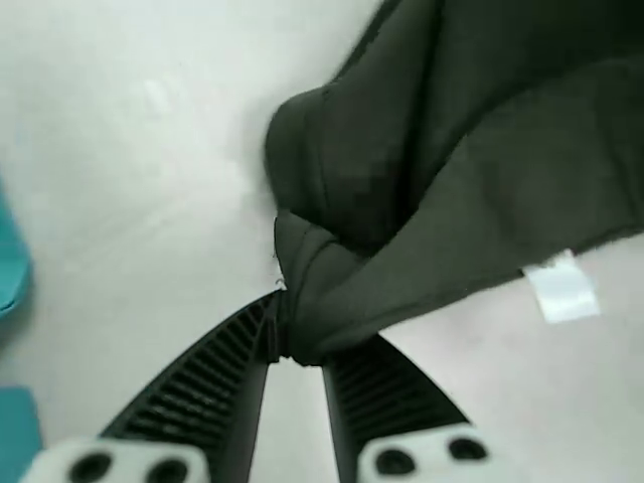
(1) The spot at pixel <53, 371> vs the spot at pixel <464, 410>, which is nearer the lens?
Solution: the spot at pixel <464, 410>
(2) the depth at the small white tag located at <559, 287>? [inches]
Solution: about 5.7 in
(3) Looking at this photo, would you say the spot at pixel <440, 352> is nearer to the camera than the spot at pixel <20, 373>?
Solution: yes
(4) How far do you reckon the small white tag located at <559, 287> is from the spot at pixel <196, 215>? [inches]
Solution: about 4.9 in
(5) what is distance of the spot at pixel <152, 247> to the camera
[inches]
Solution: about 6.6 in
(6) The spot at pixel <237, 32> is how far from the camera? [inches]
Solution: about 5.8 in
